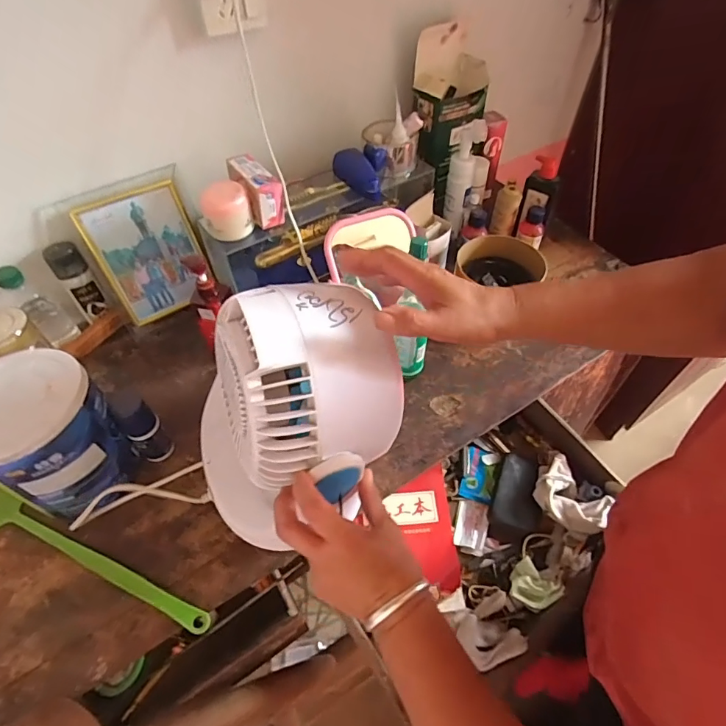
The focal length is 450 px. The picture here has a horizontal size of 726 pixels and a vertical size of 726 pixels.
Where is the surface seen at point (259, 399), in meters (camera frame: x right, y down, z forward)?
(-0.083, 0.029, 0.369)

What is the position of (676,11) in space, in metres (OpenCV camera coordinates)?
(0.595, -0.666, 0.819)

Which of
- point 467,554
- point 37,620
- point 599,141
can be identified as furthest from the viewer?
point 599,141

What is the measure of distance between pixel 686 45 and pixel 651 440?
105.7 centimetres

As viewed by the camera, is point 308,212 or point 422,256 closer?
point 422,256

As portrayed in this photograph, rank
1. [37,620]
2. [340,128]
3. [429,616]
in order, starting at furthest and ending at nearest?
1. [340,128]
2. [37,620]
3. [429,616]

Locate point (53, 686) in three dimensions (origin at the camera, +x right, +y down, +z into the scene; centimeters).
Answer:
(-31.4, 32.9, 47.6)

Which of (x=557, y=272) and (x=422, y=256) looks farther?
(x=557, y=272)

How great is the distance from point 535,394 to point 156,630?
0.57 meters

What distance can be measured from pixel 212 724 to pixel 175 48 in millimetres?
802

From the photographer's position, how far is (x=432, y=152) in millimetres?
796

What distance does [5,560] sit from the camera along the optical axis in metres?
0.54

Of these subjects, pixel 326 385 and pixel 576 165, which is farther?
pixel 576 165

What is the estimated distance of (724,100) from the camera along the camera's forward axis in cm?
102.5

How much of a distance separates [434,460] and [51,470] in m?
0.44

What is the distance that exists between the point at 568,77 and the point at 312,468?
112.8 cm

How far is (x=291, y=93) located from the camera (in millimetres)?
725

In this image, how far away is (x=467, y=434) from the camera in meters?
0.63

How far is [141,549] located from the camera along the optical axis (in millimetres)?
550

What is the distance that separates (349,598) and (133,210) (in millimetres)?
603

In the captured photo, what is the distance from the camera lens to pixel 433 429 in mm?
636

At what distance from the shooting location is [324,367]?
374 millimetres

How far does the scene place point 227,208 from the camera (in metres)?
0.59
